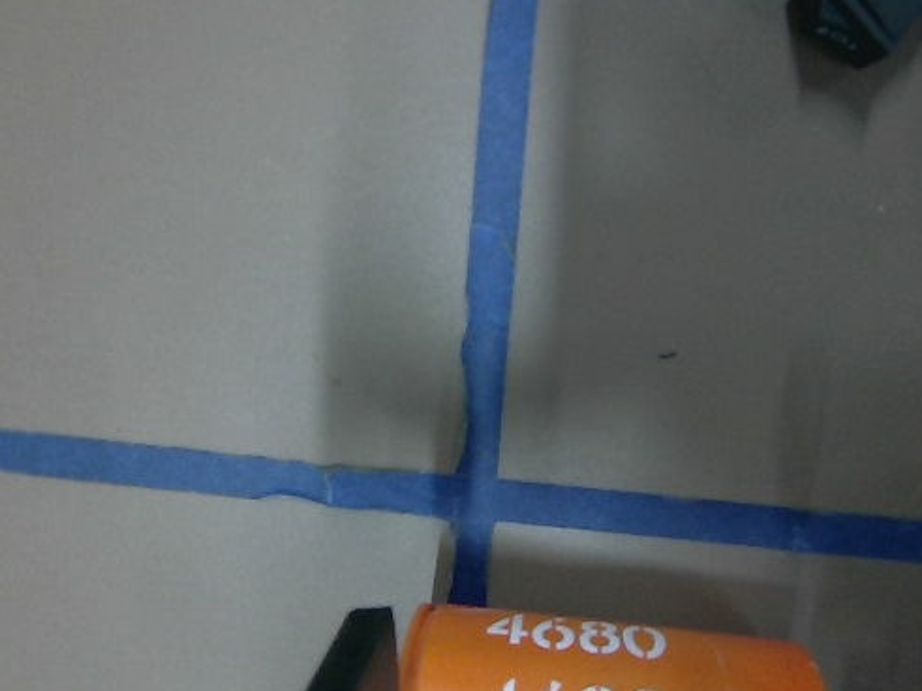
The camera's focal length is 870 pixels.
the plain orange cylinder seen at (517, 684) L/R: Left.
